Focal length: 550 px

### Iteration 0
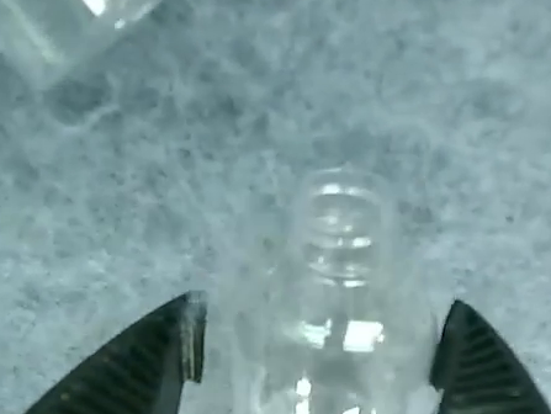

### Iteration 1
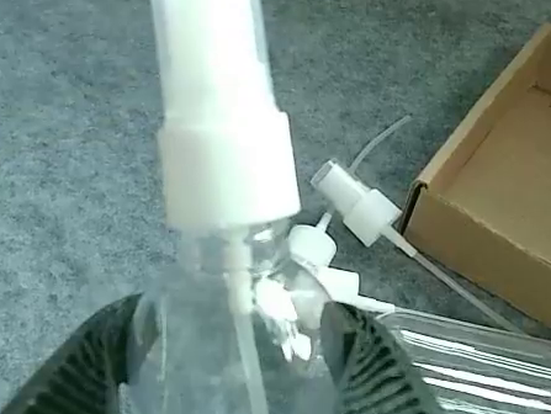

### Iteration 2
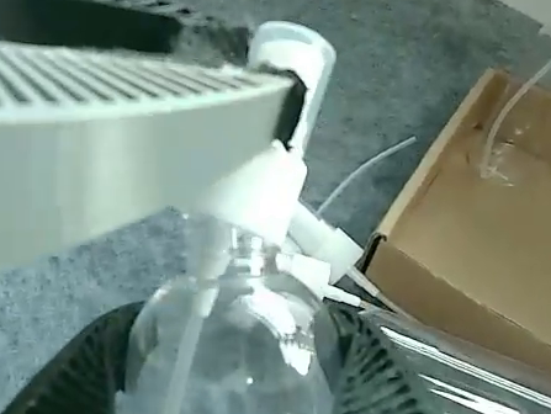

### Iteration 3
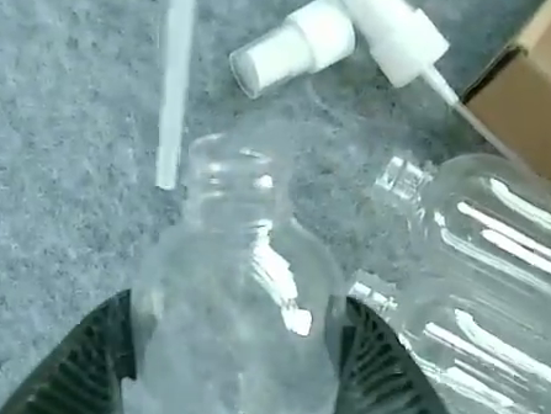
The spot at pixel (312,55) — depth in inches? Approx. 7.7 inches.
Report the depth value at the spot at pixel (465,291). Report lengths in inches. Approx. 7.7 inches.
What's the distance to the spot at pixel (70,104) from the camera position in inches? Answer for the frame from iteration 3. Approx. 7.7 inches.
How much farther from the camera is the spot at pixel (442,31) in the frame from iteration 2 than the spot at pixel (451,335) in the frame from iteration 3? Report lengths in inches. 9.9 inches.
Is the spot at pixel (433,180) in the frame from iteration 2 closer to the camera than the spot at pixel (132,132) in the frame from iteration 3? No.
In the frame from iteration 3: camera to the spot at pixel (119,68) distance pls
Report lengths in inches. Approx. 8.0 inches.
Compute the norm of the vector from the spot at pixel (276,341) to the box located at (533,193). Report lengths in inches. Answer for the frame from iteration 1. Approx. 9.2 inches.
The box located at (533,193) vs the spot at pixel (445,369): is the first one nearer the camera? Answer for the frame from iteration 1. No.
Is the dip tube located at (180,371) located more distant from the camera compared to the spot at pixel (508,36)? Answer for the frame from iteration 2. No.
